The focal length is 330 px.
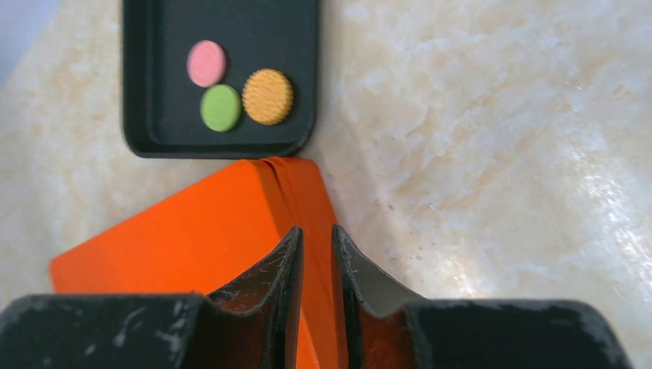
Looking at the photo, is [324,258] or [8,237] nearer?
[324,258]

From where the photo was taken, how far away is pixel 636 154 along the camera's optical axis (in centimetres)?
19.2

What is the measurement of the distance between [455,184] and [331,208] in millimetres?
98

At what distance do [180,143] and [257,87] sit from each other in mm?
121

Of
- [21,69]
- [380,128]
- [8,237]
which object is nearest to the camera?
[380,128]

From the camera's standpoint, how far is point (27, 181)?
0.507 meters

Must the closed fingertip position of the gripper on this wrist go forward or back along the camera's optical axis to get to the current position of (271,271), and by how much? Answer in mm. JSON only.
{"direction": "back", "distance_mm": 57}

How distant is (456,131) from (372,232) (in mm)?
98

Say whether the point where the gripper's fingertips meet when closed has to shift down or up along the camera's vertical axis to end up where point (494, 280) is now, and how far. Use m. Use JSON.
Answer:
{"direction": "down", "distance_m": 0.044}

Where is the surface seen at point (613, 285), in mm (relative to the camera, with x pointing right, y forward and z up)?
(174, 198, -60)

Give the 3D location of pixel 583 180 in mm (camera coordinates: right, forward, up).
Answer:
(159, 203, 4)

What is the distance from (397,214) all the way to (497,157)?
0.081 m

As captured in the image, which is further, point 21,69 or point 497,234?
point 21,69

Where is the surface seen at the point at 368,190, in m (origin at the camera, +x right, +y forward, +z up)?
(0.034, 0.265, -0.003)

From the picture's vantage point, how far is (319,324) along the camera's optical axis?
0.714 ft

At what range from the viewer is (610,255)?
19.8 cm

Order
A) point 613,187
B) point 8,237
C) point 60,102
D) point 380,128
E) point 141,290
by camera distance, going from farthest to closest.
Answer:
1. point 8,237
2. point 60,102
3. point 141,290
4. point 380,128
5. point 613,187

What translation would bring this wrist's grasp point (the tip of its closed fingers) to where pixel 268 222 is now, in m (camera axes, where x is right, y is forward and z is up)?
(-0.034, 0.070, -0.003)

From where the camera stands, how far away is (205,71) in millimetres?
327

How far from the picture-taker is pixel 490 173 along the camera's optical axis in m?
0.226

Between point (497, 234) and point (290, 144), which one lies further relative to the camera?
point (290, 144)

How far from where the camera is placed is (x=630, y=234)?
19.4 centimetres

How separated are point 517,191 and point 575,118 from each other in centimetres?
5.5

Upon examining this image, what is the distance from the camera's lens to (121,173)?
0.403 meters

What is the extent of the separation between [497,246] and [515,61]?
12.4 centimetres

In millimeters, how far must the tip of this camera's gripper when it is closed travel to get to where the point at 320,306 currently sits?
95

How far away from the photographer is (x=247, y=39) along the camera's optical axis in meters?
0.312
